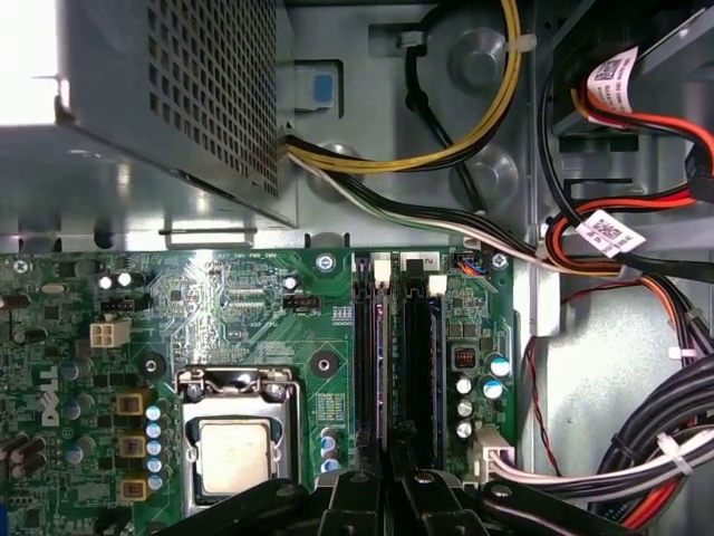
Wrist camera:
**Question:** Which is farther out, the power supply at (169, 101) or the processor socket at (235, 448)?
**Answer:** processor socket

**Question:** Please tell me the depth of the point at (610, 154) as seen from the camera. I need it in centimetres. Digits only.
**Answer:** 18.8

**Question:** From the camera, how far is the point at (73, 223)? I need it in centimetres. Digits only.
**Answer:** 15.4

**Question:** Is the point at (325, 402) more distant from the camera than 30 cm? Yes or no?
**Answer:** No.

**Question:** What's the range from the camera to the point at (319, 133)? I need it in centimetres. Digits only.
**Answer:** 19.7

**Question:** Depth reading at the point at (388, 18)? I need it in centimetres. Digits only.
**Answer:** 19.4

